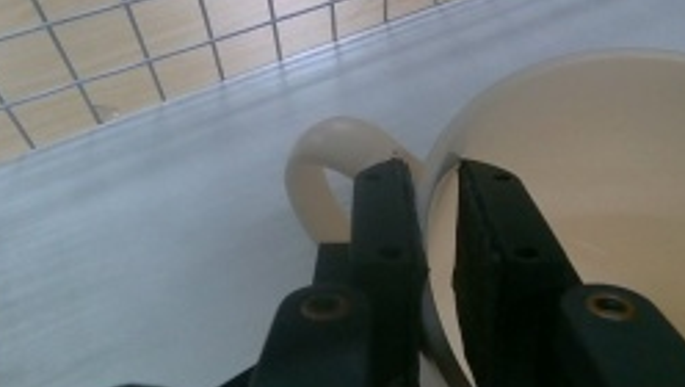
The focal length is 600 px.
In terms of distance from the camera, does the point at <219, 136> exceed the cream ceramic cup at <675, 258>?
yes
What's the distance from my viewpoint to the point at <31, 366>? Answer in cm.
Around 17.8 cm.
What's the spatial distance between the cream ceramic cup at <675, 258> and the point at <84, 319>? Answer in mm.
It's about 177 mm.
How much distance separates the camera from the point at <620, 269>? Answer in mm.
I'd say 179 mm.
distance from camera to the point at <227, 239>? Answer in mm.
Depth: 200 mm.
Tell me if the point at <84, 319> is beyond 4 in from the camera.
yes
